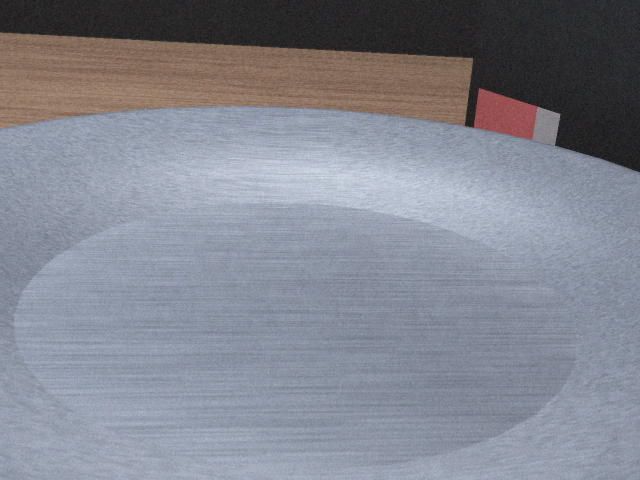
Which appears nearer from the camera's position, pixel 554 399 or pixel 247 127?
pixel 554 399

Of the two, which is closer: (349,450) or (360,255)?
(349,450)

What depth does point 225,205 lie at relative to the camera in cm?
26.1

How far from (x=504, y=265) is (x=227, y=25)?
39.9cm

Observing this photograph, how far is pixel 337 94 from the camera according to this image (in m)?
0.445

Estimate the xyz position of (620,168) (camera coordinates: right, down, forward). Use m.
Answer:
(0.095, -0.023, 0.253)

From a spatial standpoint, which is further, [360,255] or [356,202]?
[356,202]

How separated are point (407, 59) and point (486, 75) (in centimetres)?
22.4

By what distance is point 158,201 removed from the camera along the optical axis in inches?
10.04

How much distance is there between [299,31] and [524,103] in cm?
28.1

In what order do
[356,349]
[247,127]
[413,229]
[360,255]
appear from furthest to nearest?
[247,127] > [413,229] > [360,255] > [356,349]

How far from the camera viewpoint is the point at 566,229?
0.783 ft

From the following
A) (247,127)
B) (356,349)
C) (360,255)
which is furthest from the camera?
(247,127)

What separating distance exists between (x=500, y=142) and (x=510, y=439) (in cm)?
15.1

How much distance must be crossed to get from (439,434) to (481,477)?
0.059 feet

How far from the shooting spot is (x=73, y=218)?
0.235m

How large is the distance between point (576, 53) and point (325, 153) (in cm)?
10.4

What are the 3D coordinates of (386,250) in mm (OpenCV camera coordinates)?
(19, 3, 234)

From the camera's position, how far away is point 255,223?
24.7 centimetres

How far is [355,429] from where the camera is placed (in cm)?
15.2

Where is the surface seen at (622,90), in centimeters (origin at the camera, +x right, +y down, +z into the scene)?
(10.9, -5.4, 28.7)

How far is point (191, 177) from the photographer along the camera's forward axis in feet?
0.883

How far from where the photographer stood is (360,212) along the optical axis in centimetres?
26.2
